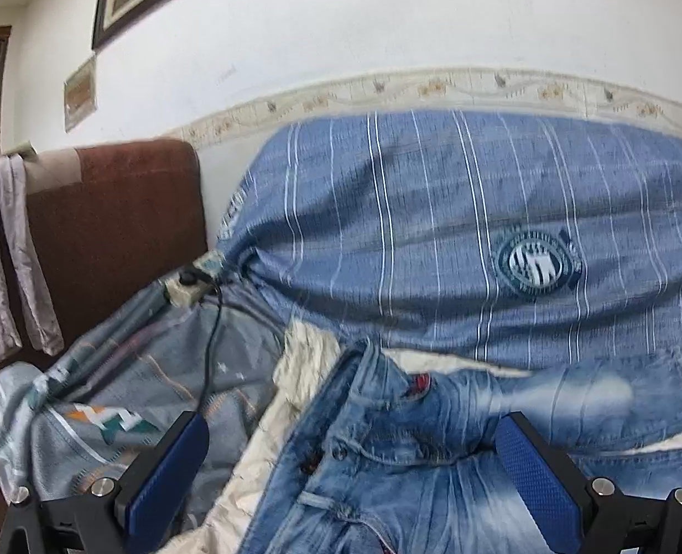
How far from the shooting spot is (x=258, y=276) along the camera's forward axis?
60.3 centimetres

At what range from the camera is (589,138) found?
456mm

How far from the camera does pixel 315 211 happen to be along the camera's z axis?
1.881 ft

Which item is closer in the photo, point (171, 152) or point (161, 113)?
point (171, 152)

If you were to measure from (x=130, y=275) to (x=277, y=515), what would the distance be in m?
0.73

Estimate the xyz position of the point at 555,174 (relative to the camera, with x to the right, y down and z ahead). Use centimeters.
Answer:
(35.2, -18.3, 47.0)

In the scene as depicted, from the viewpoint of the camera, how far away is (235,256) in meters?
0.60

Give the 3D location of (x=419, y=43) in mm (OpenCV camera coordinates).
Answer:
(190, -604, 703)

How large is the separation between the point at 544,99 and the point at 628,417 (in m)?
0.72

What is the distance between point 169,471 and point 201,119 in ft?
3.64

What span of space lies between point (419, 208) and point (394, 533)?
0.47 meters

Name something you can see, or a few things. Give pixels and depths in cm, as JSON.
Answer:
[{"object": "blue checked cover", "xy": [462, 245], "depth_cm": 52.4}, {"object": "grey patterned blanket", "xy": [103, 407], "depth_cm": 29.6}]

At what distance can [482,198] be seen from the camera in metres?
0.51

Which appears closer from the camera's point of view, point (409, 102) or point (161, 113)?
point (409, 102)

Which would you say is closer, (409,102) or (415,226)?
(415,226)

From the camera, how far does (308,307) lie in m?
0.57

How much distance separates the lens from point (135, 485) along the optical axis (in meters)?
0.06

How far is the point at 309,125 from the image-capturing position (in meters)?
0.66
